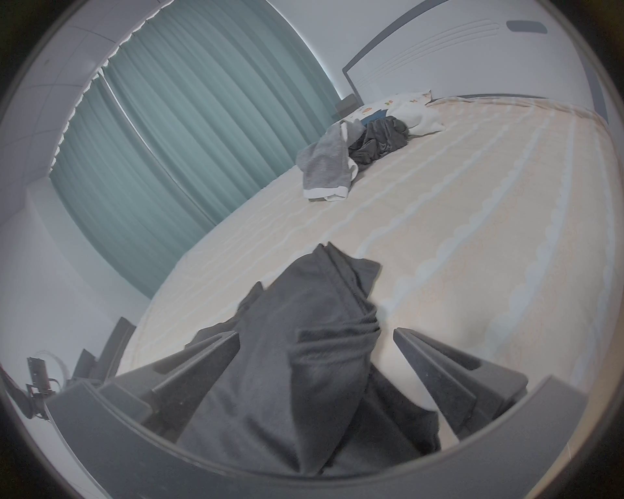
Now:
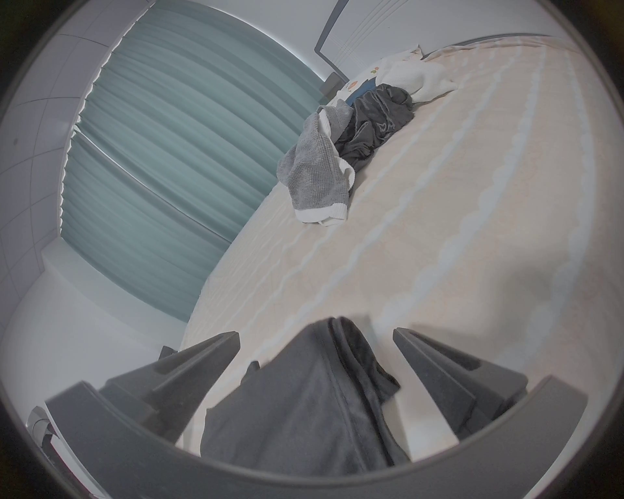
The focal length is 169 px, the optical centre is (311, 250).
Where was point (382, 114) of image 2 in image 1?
[385, 137]
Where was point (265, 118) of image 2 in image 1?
[280, 117]
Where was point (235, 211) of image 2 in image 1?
[227, 195]
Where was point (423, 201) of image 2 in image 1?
[400, 188]
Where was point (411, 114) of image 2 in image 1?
[405, 142]
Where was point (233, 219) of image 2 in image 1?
[224, 203]
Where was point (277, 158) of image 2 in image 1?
[280, 156]
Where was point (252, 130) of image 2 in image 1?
[265, 125]
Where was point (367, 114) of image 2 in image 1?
[374, 134]
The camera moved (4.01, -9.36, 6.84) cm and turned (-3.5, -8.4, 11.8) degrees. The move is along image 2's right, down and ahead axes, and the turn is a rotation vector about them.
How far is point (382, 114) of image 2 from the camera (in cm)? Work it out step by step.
Same point in image 1: (385, 137)
Lens distortion: too large to triangulate
Depth ≈ 23.9 cm
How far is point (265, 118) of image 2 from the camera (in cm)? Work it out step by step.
Same point in image 1: (280, 117)
Lens distortion: too large to triangulate
Depth ≈ 112.9 cm
